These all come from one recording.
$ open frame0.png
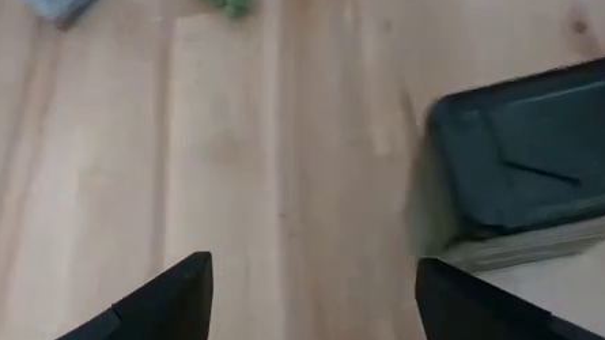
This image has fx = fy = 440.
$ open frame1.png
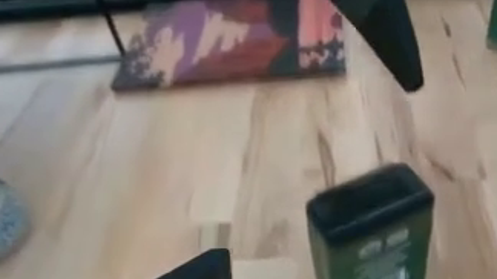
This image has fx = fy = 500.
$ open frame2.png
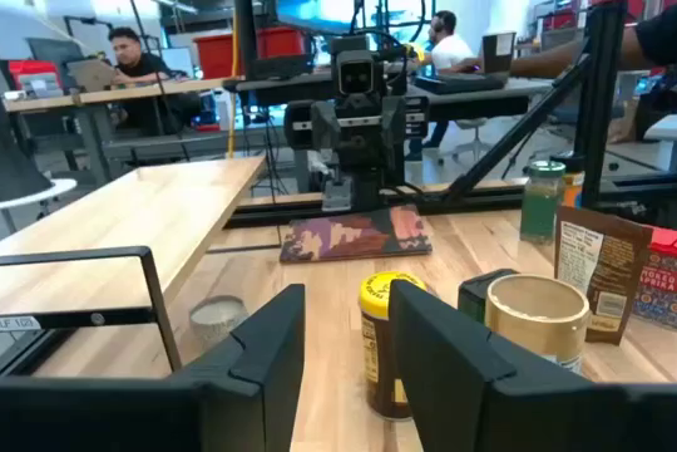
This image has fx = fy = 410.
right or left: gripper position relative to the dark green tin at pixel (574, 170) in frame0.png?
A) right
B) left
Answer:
B)
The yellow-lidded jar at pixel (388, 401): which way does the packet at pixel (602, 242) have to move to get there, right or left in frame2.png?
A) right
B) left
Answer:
B)
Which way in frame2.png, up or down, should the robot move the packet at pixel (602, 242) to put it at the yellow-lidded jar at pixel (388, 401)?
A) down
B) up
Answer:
A)
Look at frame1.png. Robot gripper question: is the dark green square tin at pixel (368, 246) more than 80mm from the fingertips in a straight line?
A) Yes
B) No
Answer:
A)
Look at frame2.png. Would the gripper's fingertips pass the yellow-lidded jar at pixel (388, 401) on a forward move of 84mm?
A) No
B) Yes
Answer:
A)
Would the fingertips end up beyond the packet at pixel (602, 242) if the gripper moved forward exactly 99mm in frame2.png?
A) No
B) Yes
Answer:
A)
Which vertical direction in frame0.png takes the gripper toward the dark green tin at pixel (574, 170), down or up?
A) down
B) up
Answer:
B)
